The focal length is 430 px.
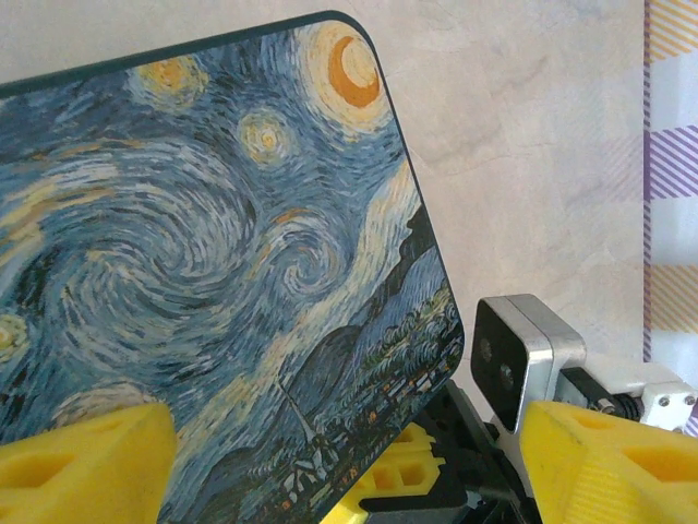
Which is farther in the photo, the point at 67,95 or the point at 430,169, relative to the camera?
the point at 430,169

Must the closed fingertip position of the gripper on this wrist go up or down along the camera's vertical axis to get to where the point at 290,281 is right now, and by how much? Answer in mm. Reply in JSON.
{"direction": "up", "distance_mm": 31}

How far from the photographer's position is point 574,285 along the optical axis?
0.394 m

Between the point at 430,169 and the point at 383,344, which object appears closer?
the point at 383,344

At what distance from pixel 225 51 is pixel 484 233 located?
0.789ft

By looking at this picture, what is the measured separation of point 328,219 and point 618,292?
1.528ft

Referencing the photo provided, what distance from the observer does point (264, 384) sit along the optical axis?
108mm

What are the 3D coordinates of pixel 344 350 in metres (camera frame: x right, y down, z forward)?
(0.000, 0.025, 0.124)

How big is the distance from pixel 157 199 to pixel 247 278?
0.090 ft

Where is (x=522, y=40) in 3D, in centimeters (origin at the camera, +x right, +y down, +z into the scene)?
(13.9, -17.1, 32.6)

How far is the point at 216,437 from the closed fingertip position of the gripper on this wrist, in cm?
3.2

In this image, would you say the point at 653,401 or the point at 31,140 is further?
the point at 653,401

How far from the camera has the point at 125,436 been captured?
0.247 ft

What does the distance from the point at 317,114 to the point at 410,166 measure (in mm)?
39

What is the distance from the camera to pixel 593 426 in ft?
0.253

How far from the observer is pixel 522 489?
0.168 metres

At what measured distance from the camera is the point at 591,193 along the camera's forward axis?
41.3 centimetres

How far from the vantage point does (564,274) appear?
0.380 m

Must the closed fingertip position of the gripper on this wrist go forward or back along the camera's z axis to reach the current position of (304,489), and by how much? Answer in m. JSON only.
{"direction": "forward", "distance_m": 0.025}

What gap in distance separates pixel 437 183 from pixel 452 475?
0.169 m

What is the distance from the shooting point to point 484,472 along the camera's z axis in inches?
6.46

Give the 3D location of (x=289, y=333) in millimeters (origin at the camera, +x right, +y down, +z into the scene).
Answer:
(-14, 18, 112)

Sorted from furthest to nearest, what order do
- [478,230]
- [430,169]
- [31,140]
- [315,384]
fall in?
[478,230], [430,169], [315,384], [31,140]

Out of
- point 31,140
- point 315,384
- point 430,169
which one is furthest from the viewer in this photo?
point 430,169

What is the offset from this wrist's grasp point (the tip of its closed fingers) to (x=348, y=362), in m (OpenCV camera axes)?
(0.001, -0.006, 0.033)

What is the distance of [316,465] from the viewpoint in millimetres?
120

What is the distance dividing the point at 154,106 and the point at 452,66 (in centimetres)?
23.4
